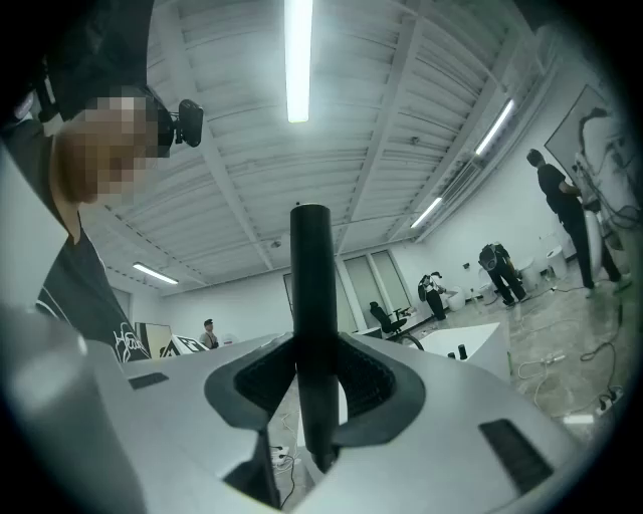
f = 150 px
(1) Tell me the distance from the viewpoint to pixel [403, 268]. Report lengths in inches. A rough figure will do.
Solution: Close to 160in.
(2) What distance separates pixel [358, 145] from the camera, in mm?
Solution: Around 1557mm.
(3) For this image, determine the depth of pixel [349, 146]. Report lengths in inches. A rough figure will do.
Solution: Depth: 61in.
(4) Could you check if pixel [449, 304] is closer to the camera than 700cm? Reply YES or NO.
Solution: YES
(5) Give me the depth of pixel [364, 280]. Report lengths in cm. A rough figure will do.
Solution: I'd estimate 398cm.
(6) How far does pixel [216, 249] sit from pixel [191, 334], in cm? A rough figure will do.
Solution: Looks like 244cm.
